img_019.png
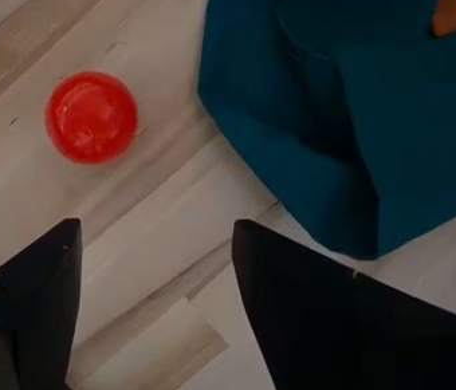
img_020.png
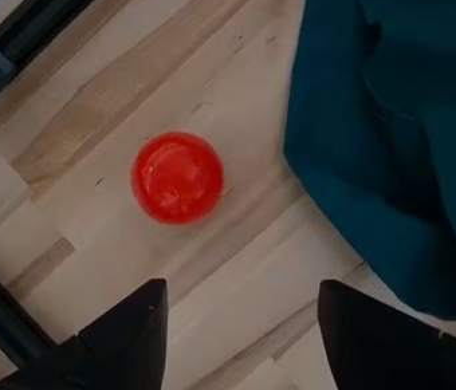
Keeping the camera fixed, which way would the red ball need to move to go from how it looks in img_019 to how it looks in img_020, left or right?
right

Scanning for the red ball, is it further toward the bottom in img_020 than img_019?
yes

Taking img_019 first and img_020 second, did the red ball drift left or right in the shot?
right

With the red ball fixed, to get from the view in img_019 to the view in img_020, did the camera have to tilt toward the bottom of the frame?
no

